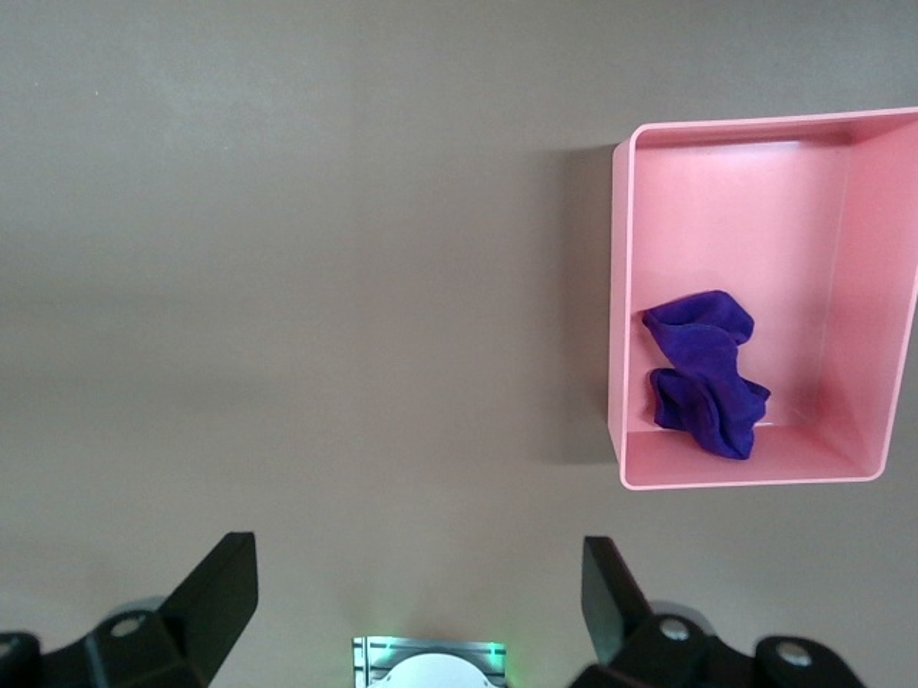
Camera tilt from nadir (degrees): 18
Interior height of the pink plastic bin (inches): 4
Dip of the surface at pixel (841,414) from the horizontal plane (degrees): 86
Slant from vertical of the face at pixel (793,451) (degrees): 3
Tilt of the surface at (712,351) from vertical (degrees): 73
